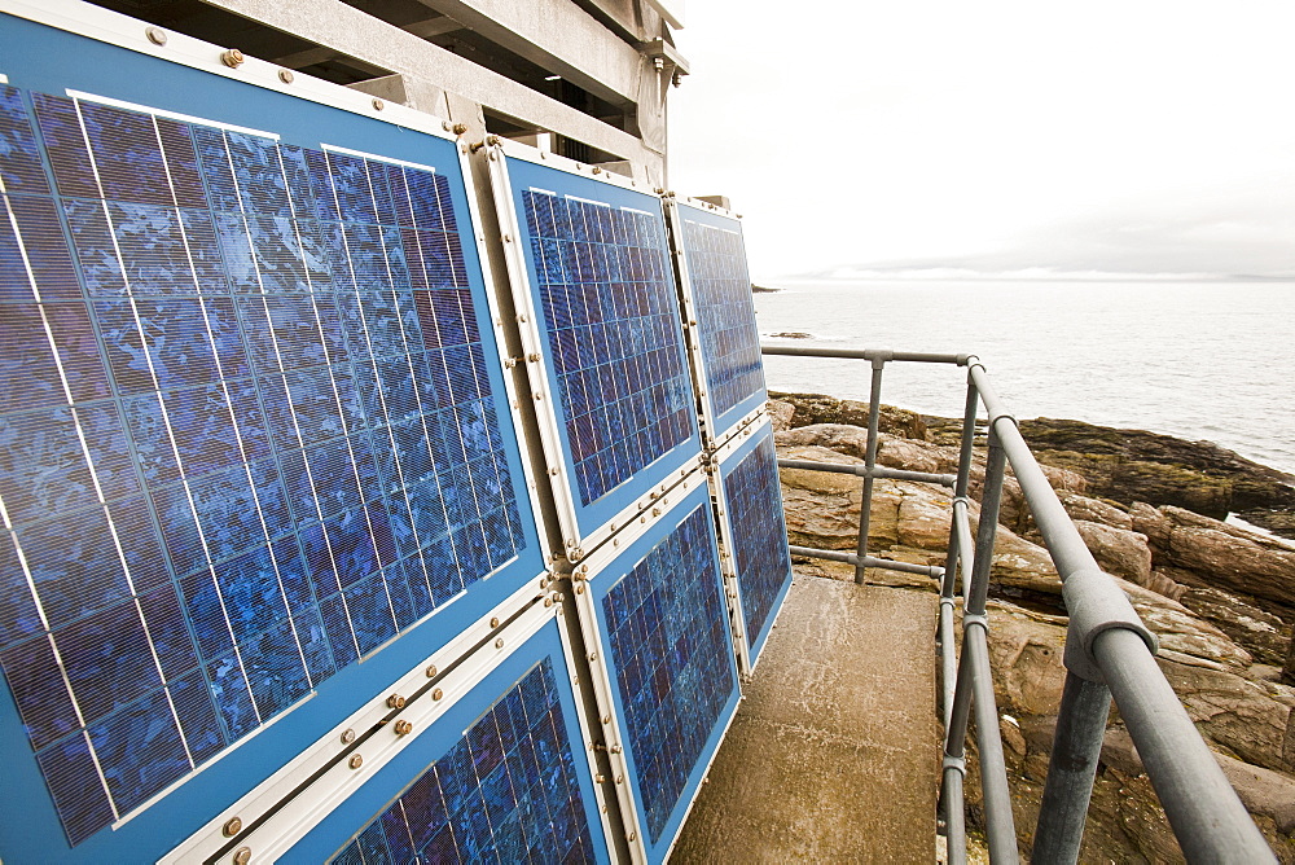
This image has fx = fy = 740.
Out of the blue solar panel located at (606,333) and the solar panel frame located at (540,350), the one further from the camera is the blue solar panel.
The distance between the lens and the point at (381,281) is 4.3 ft.
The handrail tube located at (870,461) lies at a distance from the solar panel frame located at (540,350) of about 7.5 ft.
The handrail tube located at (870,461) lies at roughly 11.5 ft from the camera.
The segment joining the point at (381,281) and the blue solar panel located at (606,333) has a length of 2.4 ft.
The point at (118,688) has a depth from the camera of 3.2 ft.
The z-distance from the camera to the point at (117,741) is 3.2 ft.
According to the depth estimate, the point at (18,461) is 3.0 ft from the camera.
